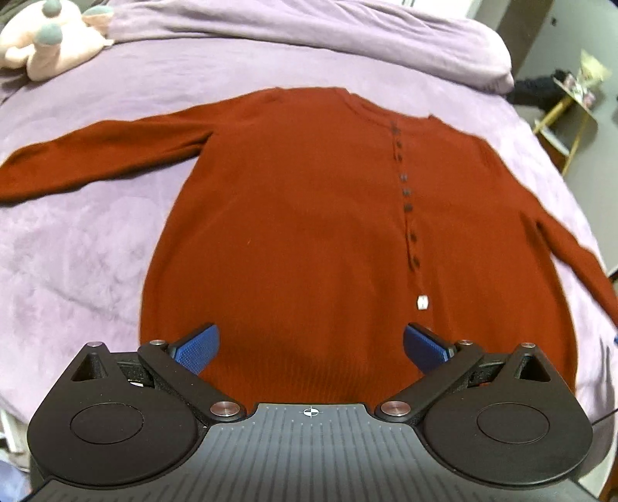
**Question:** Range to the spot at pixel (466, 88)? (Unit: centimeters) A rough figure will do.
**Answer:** 70 cm

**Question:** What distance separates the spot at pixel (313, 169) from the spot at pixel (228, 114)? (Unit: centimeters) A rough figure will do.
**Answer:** 17 cm

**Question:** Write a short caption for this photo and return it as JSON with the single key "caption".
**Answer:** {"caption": "A rust-coloured long-sleeved top spread out on a pale purple bed"}

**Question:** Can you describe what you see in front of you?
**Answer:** A rust-coloured long-sleeved top with a row of buttons is spread out on a pale purple bedspread. A plush toy sits in the upper left corner, and a little stand with yellow legs is beside the bed on the right. My dark gripper is in the foreground, with blue pads on its fingers.

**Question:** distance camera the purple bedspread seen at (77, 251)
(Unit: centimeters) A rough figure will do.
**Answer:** 22 cm

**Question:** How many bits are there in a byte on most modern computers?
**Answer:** Eight bits

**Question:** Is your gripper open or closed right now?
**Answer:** My gripper is open.

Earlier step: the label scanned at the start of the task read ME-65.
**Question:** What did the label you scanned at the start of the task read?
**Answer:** The label read ME-65.

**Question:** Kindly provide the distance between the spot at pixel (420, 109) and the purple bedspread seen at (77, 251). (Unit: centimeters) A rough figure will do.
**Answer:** 62 cm

